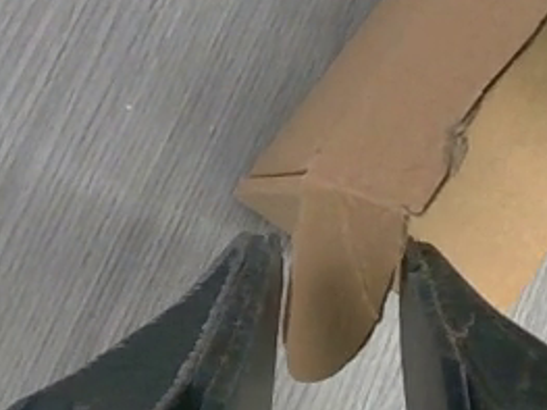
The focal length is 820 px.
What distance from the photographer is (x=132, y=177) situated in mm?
254

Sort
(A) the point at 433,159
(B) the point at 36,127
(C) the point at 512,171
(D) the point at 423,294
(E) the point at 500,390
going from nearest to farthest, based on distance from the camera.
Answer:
(E) the point at 500,390 < (D) the point at 423,294 < (A) the point at 433,159 < (C) the point at 512,171 < (B) the point at 36,127

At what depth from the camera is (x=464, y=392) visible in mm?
80

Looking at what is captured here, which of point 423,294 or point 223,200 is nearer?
point 423,294

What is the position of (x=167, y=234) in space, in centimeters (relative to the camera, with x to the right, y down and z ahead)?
(-3.2, 0.9, 25.4)

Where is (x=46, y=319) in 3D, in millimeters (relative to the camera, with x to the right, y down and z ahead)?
(-66, 33, 249)

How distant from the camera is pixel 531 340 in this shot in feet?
0.30

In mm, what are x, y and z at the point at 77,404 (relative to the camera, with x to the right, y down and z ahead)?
(-18, 18, 77)

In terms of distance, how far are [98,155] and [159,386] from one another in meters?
0.18

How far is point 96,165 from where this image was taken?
25.3 centimetres

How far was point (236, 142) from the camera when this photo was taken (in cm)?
25.8

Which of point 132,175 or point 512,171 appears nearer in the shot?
point 512,171

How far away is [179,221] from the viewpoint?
255 mm

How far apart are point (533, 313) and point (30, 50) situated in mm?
180

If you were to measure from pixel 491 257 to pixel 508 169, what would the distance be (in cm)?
1.8

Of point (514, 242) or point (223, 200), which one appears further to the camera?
point (223, 200)

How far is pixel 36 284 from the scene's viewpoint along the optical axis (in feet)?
0.82

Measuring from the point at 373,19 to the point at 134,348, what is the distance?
17.9cm

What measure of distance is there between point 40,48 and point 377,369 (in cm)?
14.3

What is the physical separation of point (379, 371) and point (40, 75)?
0.453 ft

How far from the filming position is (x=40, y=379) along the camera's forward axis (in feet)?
0.81

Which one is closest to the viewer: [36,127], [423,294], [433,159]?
[423,294]

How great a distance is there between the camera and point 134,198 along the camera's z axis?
0.25 metres
